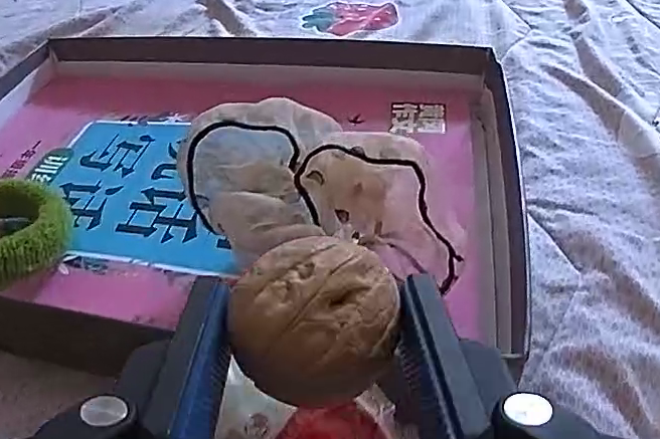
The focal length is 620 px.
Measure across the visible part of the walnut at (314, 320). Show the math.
Real span ~ 3.2 cm
Opposite edges: (314, 236), (314, 406)
Span in the image = 406 - 236 = 170 px
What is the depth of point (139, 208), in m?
0.287
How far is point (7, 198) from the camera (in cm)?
27.2
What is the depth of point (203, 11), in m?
0.492
